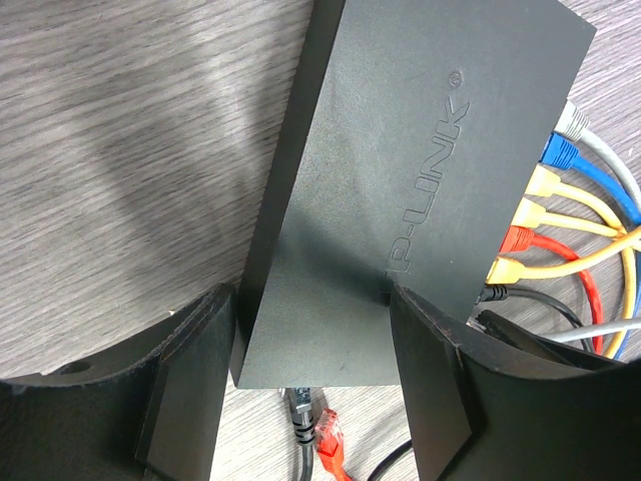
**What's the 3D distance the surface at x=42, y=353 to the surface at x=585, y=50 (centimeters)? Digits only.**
22.0

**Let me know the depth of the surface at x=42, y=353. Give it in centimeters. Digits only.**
13.3

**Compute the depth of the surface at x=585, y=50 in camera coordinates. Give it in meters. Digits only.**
0.142

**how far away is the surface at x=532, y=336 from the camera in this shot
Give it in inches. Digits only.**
7.5

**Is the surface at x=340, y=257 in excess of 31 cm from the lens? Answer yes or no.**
No

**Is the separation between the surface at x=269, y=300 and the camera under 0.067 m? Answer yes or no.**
No

